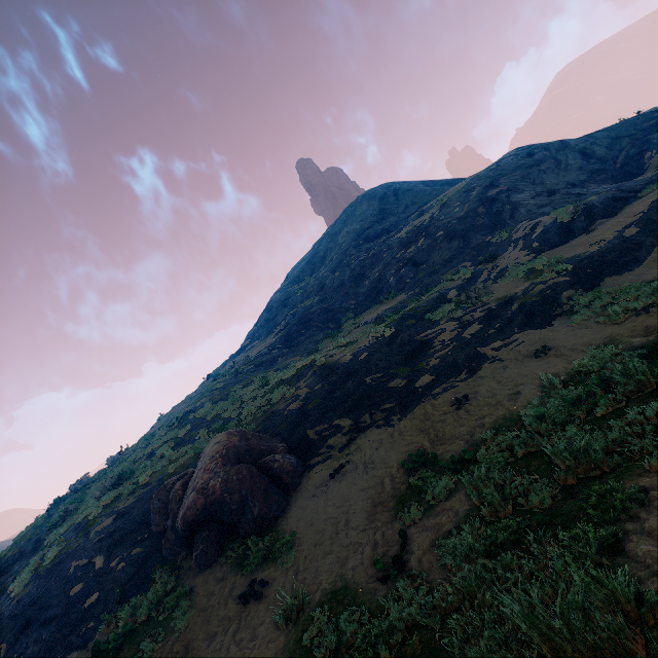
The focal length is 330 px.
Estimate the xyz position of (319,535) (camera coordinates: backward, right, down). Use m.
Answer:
(-7.50, -0.22, 4.70)

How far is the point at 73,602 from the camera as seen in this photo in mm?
10172

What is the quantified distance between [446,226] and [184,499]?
72.6 ft

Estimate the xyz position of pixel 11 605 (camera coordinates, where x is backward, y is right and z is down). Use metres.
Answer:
(-11.63, -11.21, 9.76)

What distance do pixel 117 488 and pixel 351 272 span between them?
23003 millimetres

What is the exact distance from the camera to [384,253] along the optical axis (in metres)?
28.9

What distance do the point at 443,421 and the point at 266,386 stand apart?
11.8 m

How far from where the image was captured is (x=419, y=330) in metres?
14.8

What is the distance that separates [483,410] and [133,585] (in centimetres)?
1127

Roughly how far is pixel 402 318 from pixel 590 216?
32.1ft

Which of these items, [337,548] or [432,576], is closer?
[432,576]

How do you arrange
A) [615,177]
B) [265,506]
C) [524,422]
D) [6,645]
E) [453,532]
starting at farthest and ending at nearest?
[615,177] > [6,645] > [265,506] > [524,422] > [453,532]

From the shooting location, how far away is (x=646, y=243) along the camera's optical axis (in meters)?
11.3

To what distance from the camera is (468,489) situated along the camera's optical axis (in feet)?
18.3

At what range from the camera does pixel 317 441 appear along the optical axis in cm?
1139

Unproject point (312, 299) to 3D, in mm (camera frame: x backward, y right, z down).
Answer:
(-32312, -1666, -2878)

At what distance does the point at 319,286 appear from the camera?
34156 millimetres

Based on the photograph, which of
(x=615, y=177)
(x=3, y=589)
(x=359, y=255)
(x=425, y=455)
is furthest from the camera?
(x=359, y=255)

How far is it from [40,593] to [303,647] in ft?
40.3

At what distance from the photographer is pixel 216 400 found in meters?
20.8

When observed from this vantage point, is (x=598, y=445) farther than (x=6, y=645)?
No

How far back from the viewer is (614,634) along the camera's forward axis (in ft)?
6.38

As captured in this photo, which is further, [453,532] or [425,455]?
[425,455]
